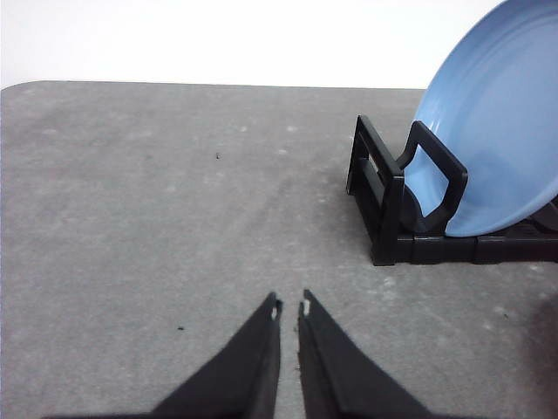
does the blue plate at pixel <496, 132> exceed 20 cm in distance from the camera
Answer in JSON.
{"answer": true}
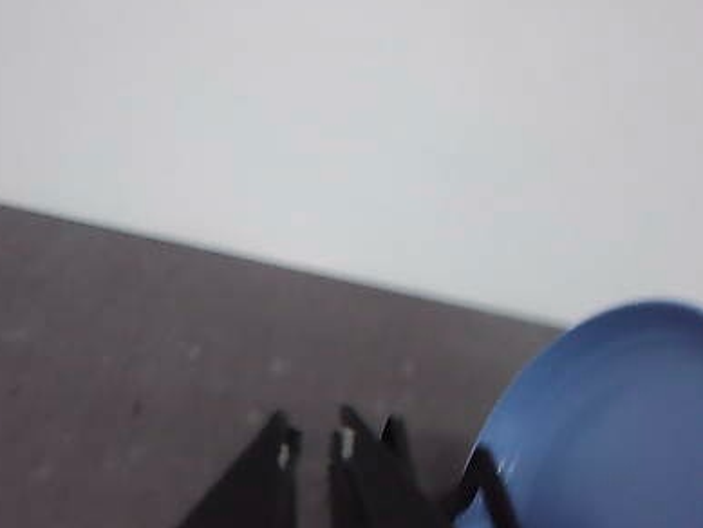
does the blue plate at pixel <644, 474> exceed 60 cm in distance from the camera
Answer in JSON.
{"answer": false}
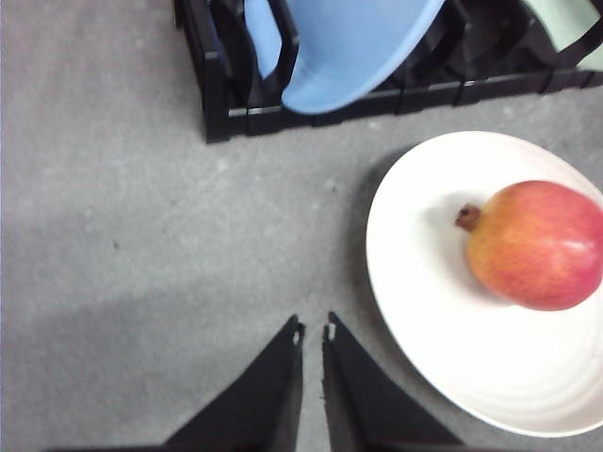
does the spot at pixel <40, 294> exceed 13 cm in distance from the camera
Answer in JSON.
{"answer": true}
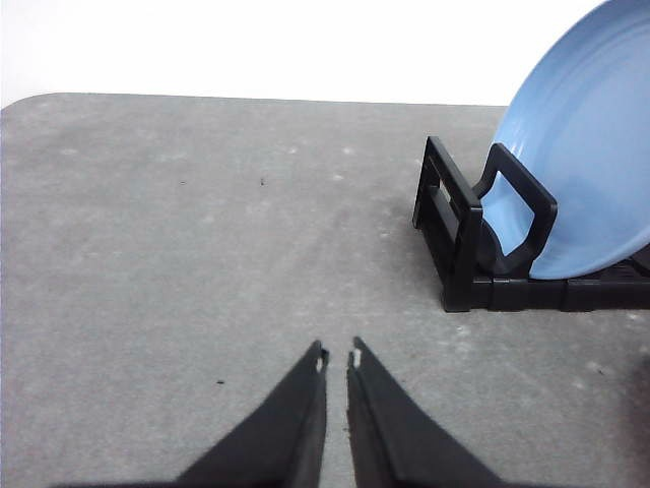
does the spot at pixel <391, 342> exceed 10 cm in distance from the camera
Answer in JSON.
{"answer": true}
